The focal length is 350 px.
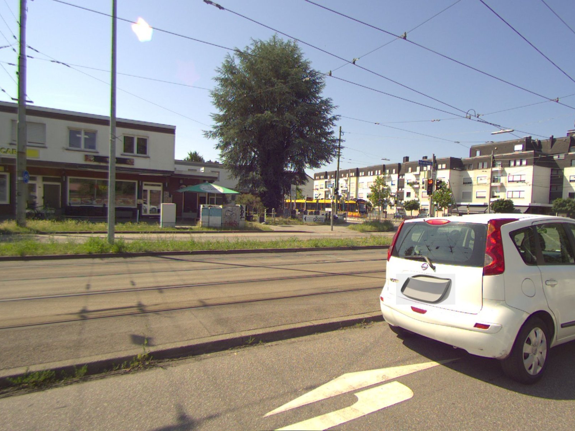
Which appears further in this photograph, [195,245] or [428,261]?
[195,245]

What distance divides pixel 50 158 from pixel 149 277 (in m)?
21.2

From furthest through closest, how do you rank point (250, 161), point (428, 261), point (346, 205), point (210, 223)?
point (346, 205), point (250, 161), point (210, 223), point (428, 261)

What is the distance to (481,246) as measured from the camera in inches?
128

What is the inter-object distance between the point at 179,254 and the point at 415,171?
245 feet

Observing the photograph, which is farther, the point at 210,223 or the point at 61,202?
the point at 61,202

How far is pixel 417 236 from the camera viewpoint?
4.17m

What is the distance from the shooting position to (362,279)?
7569 millimetres

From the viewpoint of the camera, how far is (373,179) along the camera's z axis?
255 feet

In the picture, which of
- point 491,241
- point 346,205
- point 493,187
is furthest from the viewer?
point 493,187

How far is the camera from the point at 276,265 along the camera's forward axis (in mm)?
8900

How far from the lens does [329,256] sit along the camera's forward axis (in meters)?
10.8

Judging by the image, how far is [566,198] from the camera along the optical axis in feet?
185

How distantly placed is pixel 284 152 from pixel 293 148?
56.4 inches

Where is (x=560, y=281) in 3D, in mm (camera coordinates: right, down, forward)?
(2754, 644, 3486)

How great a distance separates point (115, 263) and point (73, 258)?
4.25 feet

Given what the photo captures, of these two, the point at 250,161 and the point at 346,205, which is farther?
the point at 346,205

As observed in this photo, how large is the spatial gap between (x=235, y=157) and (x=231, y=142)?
431 cm

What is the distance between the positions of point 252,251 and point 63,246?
5.09 meters

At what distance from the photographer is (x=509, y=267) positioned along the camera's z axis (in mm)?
3192

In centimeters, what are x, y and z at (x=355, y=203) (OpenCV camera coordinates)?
(1193, -209, 6154)

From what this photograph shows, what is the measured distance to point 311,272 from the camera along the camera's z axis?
8198 millimetres

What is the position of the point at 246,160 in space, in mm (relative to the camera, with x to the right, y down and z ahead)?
(-4578, -5872, 39762)
